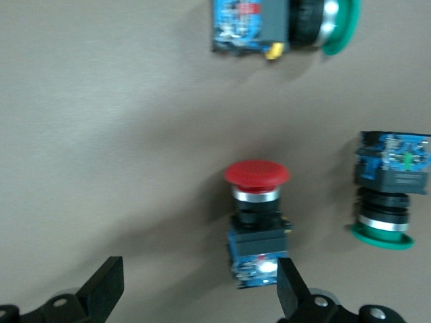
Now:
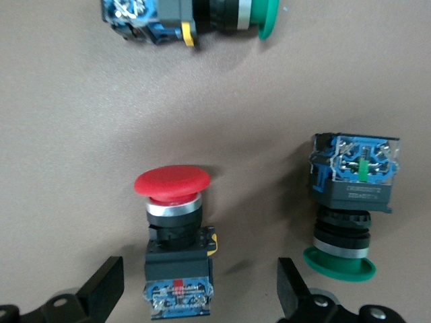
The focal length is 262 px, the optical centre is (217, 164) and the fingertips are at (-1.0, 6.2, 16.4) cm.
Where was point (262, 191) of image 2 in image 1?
[316, 179]
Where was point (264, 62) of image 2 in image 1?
[324, 72]
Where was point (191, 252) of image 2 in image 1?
[272, 232]
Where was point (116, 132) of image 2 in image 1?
[201, 130]
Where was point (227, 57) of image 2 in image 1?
[293, 67]
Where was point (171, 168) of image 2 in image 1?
[254, 162]
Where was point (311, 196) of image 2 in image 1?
[358, 183]
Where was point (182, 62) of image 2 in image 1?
[256, 71]
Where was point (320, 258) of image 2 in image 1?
[366, 231]
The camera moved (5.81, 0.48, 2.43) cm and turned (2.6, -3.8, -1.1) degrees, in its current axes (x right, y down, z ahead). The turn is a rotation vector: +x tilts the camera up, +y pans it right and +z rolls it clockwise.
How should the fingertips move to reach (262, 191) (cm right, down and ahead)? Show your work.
In image 1: (316, 179)
Lens distortion: small
With the camera's turn undone = (316, 179) rotated by (-2.6, 3.8, 1.1) degrees = (336, 194)
Shift in x = 336 - 262 = 74 px
Pixels from centre = 336 - 217 = 119 px
Depth = (focal length * move right - pixels from centre * move ahead) / shift = (262 * 5.81 - 119 * 2.43) / 74 = (1522.22 - 289.17) / 74 = 1233.05 / 74 = 16.7 cm
Right of the camera = (x - centre x) * depth / focal length = (262 - 217) * 16.7 / 262 = 2.9 cm
Down from the camera = (y - centre y) * depth / focal length = (191 - 164) * 16.7 / 262 = 1.7 cm
From the fingertips = (right, down, depth) - fingertips = (2.9, 1.7, 16.7) - (-1.0, 6.2, 16.4) = (3.9, -4.5, 0.3) cm
Between the fingers? no
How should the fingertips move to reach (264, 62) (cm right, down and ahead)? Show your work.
In image 1: (324, 72)
Lens distortion: small
With the camera's turn undone = (324, 72) rotated by (-2.6, 3.8, 1.1) degrees = (345, 85)
Shift in x = 345 - 264 = 81 px
Pixels from centre = 345 - 217 = 128 px
Depth = (focal length * move right - pixels from centre * move ahead) / shift = (262 * 5.81 - 128 * 2.43) / 81 = (1522.22 - 311.04) / 81 = 1211.18 / 81 = 15.0 cm
Right of the camera = (x - centre x) * depth / focal length = (264 - 217) * 15.0 / 262 = 2.7 cm
Down from the camera = (y - centre y) * depth / focal length = (62 - 164) * 15.0 / 262 = -5.8 cm
From the fingertips = (right, down, depth) - fingertips = (2.7, -5.8, 15.0) - (-1.0, 6.2, 16.4) = (3.7, -12.0, -1.4) cm
Between the fingers? no
